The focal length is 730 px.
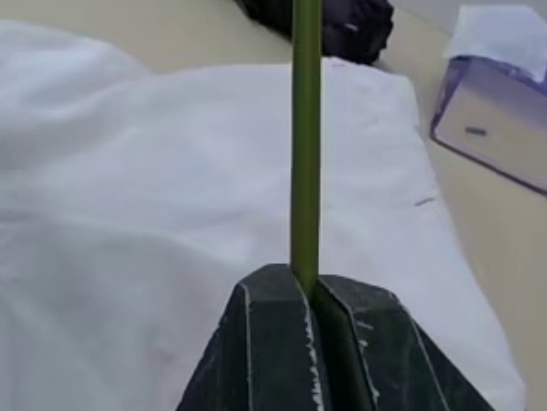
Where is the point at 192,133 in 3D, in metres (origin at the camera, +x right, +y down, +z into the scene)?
(-0.043, -0.039, 0.396)

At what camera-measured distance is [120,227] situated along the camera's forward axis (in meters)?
0.313

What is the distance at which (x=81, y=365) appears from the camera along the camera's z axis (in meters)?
0.242

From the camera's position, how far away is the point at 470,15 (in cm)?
56.1

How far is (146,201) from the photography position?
33.6 centimetres

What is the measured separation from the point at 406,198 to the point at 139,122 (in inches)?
5.63

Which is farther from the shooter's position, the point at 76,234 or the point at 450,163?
the point at 450,163

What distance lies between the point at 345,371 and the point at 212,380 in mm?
13

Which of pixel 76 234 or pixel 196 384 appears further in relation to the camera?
pixel 76 234

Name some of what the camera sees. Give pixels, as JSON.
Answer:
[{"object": "thin green wire hanger", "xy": [308, 35]}]

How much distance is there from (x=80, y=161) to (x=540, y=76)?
0.303 metres

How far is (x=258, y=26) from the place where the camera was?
0.553 m

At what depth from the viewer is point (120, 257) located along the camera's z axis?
297 mm

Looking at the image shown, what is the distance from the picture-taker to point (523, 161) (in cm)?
48.9

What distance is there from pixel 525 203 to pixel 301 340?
1.419ft

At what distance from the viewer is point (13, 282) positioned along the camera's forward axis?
26.3 cm

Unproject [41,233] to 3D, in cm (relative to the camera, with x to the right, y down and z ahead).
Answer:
(-9.3, 1.1, 29.2)

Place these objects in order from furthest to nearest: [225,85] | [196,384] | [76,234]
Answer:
[225,85]
[76,234]
[196,384]
